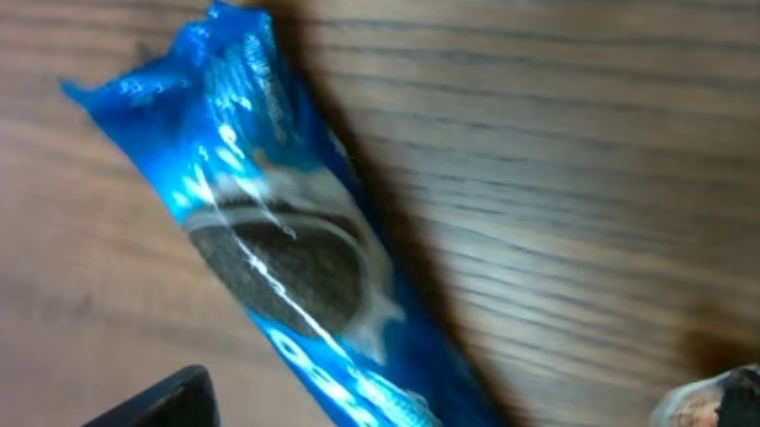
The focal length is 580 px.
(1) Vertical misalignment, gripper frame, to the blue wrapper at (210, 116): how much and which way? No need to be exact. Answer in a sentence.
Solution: The gripper's vertical error to the blue wrapper at (210, 116), expressed in its own frame, is 3 centimetres up.
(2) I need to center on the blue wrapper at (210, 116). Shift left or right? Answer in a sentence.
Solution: To bring the tool in line with the blue wrapper at (210, 116), nudge it left.
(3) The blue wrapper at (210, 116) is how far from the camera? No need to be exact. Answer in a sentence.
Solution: The blue wrapper at (210, 116) is at a depth of 13 centimetres.
